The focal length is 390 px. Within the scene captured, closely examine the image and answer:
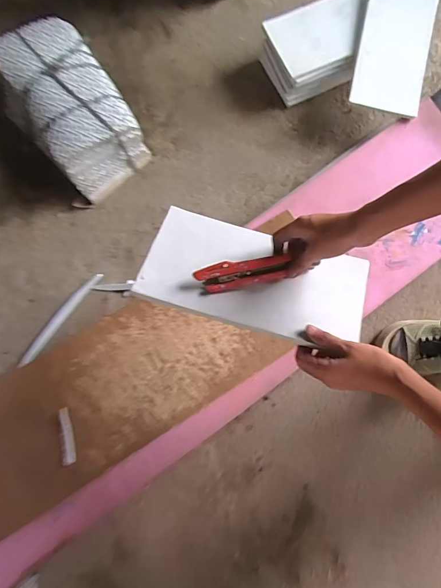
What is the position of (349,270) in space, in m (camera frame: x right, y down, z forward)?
(0.167, -0.030, 0.483)

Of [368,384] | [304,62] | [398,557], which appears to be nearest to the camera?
[368,384]

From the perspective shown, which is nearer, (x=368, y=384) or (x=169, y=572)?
(x=368, y=384)

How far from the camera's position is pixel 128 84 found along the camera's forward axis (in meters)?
0.852

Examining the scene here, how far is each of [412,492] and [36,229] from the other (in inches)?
34.44

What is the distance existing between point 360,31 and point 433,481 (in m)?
0.889

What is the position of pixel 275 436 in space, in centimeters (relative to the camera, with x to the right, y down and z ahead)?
(10.5, 26.0, 71.7)

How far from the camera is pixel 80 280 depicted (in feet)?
2.569

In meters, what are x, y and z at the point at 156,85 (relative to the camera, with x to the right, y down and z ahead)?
(-0.138, -0.462, 0.855)

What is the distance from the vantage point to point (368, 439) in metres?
0.701

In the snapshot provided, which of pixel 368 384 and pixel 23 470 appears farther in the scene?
pixel 23 470

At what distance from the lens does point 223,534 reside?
68.2cm

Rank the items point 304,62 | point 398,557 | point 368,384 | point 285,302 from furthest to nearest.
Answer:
point 304,62
point 398,557
point 285,302
point 368,384

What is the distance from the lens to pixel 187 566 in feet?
2.229

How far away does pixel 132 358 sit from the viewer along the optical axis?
0.694m

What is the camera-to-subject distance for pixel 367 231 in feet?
1.241

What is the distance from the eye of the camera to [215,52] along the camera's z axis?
85.0cm

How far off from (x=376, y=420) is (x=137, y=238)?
575 millimetres

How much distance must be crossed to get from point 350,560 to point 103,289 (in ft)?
2.165

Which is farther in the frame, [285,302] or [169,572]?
[169,572]

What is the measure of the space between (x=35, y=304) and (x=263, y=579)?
2.102 ft

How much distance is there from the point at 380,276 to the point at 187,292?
0.412 meters

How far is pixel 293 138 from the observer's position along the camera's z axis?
822mm
